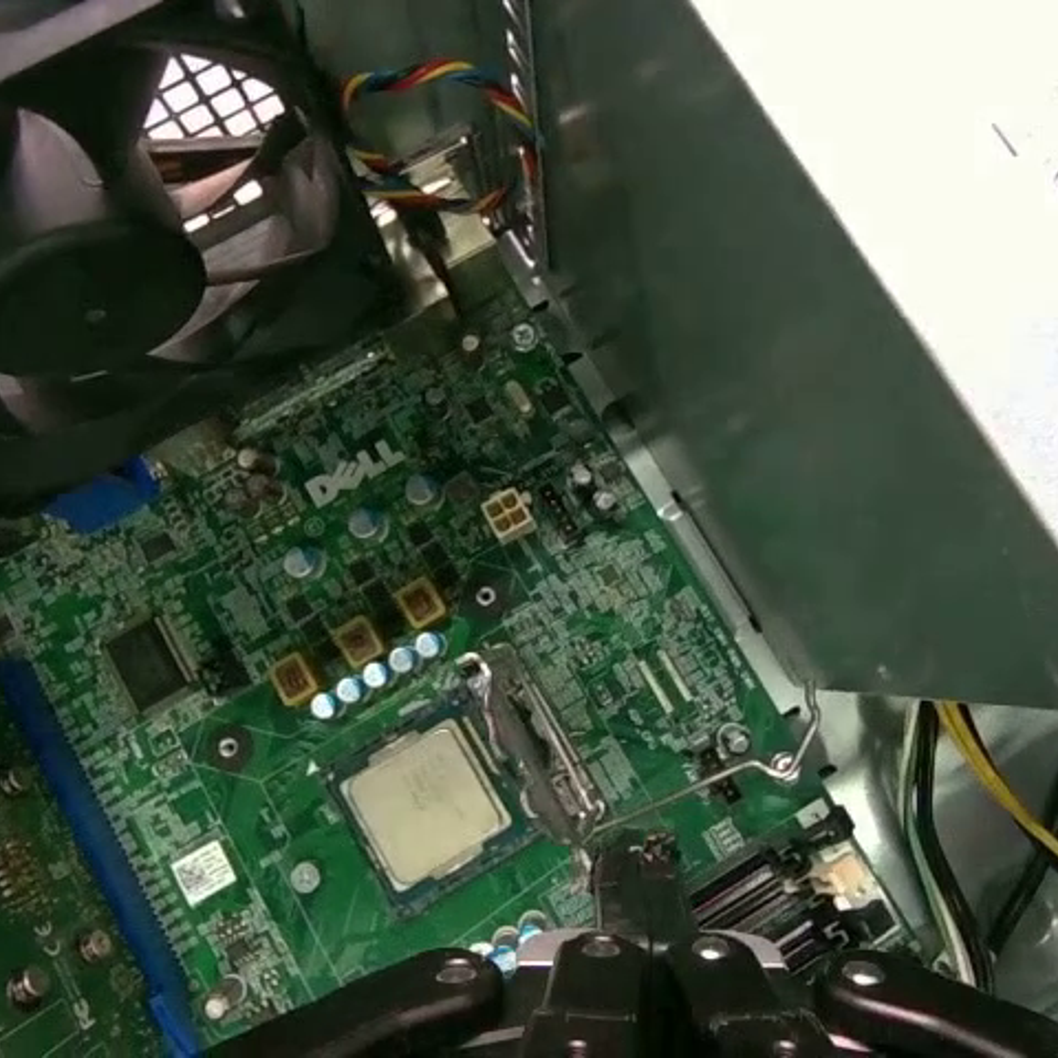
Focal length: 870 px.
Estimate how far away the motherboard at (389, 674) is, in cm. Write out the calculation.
Physical size ≈ 16.7 cm
Edges: (38, 876), (661, 518)
Size in the image = sqrt((661 - 38)^2 + (876 - 518)^2) = 719 px
Distance = focal length * physical size / size in the image = 870 * 16.7 / 719 = 20.2 cm
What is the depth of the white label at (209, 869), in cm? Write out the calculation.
Physical size ≈ 1.3 cm
Edges: (181, 885), (227, 860)
Size in the image = sqrt((227 - 181)^2 + (885 - 860)^2) = 52 px
Distance = focal length * physical size / size in the image = 870 * 1.3 / 52 = 21.8 cm
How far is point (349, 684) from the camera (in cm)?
21.6
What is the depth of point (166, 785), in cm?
22.0
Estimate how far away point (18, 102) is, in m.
0.099
